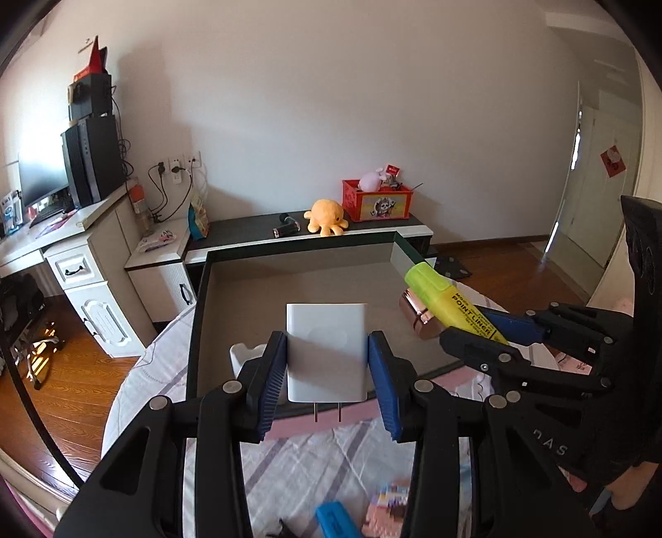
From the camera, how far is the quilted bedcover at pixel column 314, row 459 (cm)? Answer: 17
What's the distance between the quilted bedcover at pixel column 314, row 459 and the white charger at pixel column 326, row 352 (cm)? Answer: 14
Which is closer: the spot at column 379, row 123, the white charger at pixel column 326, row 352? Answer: white charger at pixel column 326, row 352
